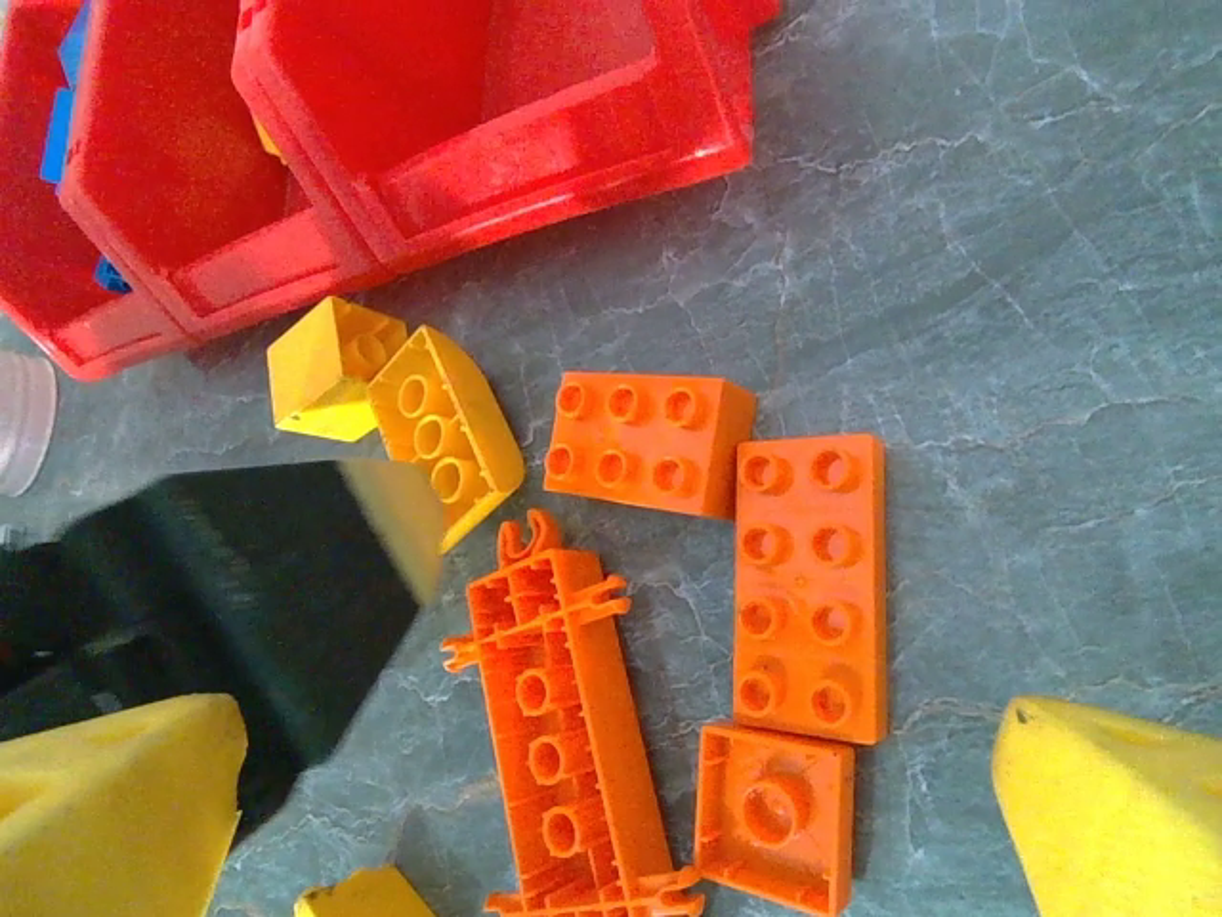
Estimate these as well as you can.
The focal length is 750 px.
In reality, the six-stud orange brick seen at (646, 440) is 3.2cm wide.
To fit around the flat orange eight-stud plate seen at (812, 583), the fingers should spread 3.2cm.
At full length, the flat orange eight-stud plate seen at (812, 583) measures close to 6.2cm.
